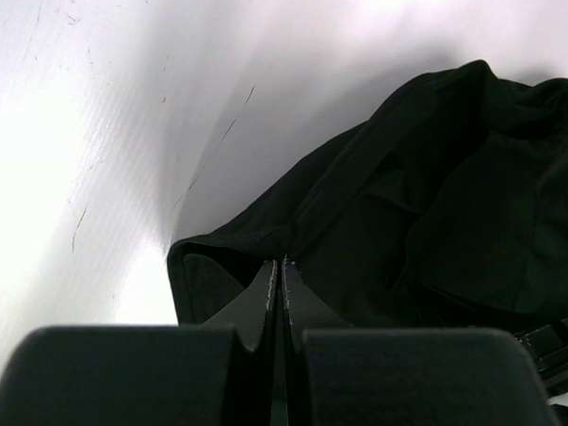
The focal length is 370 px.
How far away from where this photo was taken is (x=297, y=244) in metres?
0.270

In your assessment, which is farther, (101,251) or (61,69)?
(101,251)

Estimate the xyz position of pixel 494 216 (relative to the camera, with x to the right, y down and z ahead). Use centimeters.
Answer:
(17.7, 0.3, 30.9)

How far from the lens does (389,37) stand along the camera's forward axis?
0.850 ft

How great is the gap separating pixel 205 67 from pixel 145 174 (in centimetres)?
8.1

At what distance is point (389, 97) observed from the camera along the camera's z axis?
0.261 metres

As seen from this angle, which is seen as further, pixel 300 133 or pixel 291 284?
pixel 300 133

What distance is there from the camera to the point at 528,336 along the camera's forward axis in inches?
8.10

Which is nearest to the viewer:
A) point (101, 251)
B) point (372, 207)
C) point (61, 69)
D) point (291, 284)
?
point (291, 284)

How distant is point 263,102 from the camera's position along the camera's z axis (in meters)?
0.252

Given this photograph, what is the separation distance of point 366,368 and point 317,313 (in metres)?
0.057

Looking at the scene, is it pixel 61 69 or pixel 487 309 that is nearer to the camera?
pixel 61 69

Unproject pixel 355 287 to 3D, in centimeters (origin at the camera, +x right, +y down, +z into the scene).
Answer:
(5.8, 6.1, 29.7)

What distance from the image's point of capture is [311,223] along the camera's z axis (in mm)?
267

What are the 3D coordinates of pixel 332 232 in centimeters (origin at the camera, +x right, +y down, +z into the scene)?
(3.7, 1.5, 28.2)

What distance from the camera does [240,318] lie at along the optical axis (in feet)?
0.279

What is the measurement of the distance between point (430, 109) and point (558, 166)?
5.21 inches

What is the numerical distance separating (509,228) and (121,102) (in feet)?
1.046

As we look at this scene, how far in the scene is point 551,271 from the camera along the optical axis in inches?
13.07

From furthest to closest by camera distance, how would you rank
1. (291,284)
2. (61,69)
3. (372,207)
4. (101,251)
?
(372,207) > (101,251) > (61,69) > (291,284)

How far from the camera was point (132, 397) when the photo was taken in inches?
1.19

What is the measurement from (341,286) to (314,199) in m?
0.080

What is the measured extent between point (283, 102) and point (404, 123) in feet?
0.290
